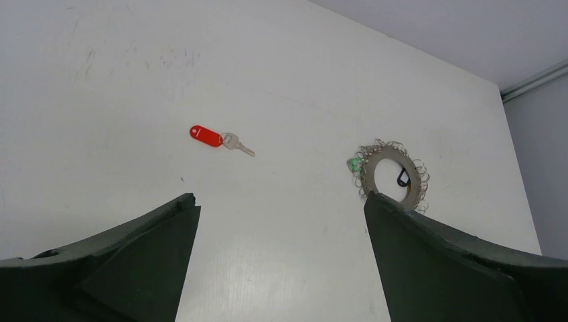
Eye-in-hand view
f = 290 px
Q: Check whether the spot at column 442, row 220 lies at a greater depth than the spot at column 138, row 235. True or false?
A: true
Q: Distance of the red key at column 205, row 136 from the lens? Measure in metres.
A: 0.424 m
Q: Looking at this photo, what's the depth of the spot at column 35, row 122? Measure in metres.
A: 0.348 m
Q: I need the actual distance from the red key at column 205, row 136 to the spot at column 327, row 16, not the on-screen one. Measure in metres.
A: 0.405 m
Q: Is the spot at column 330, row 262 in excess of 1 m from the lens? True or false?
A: false
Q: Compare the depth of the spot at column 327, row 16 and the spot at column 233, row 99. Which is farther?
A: the spot at column 327, row 16
